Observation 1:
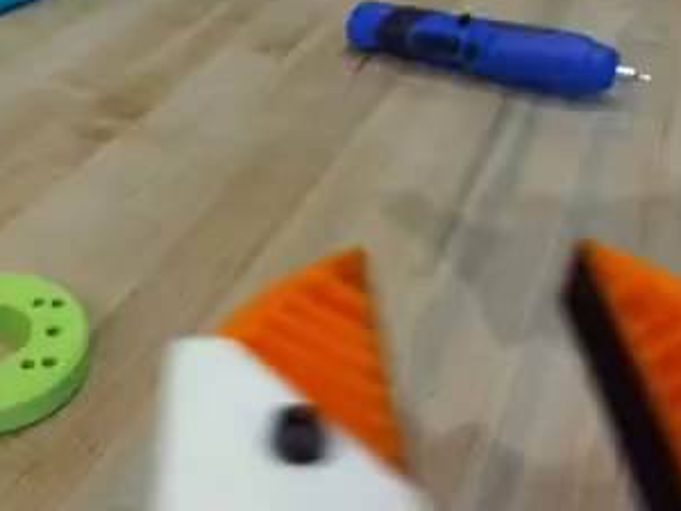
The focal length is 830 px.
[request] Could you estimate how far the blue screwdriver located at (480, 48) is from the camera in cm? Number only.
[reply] 61.8
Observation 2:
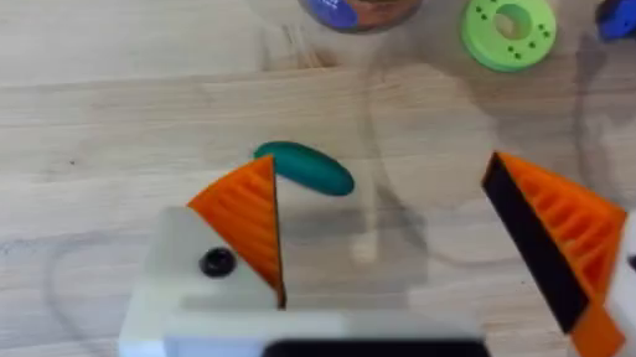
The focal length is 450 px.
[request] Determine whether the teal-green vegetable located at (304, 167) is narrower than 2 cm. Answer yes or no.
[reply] No.
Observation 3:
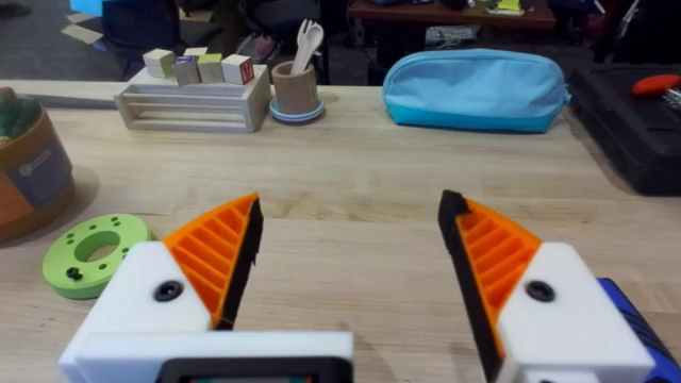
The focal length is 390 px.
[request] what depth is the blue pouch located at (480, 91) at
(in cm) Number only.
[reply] 50.3
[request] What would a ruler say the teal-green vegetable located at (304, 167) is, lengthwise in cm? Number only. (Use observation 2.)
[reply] 9.0
